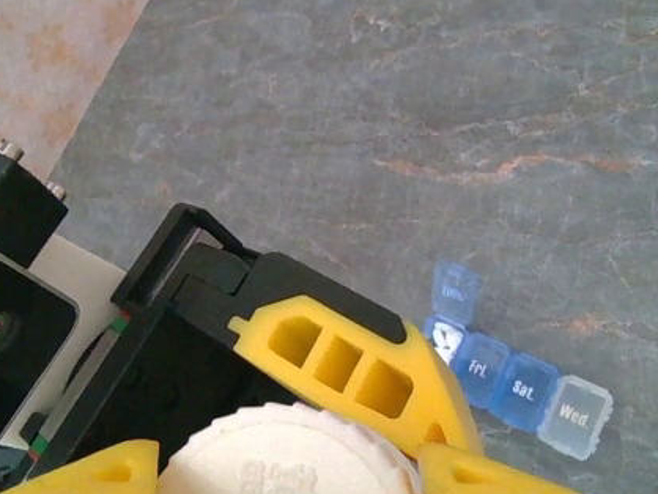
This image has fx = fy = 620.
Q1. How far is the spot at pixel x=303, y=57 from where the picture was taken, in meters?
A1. 0.523

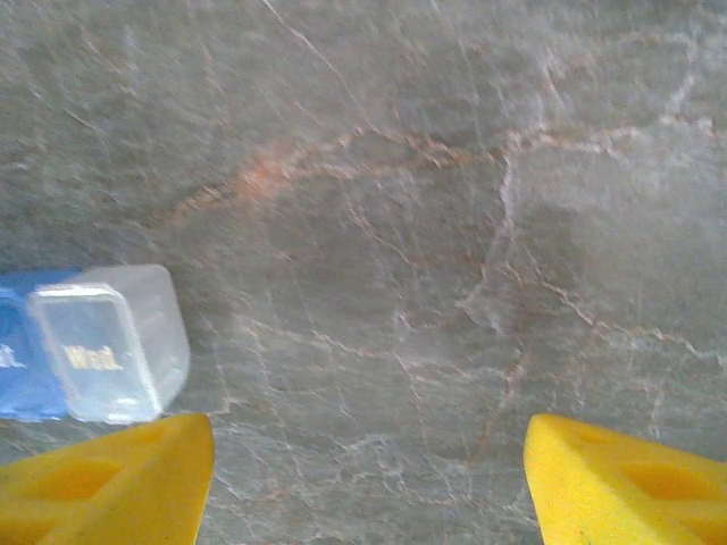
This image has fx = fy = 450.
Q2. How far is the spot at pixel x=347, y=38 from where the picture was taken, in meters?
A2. 0.099

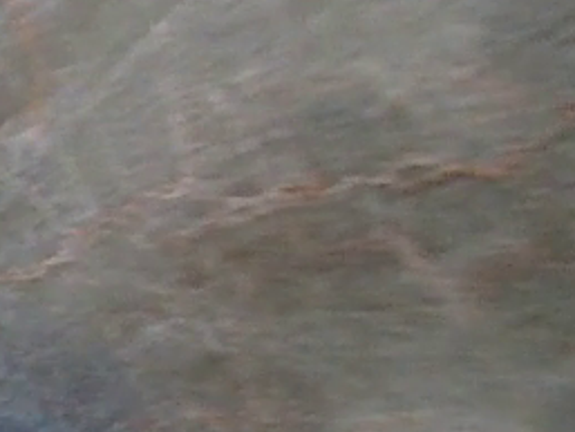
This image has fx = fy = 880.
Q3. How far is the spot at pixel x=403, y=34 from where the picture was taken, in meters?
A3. 0.087

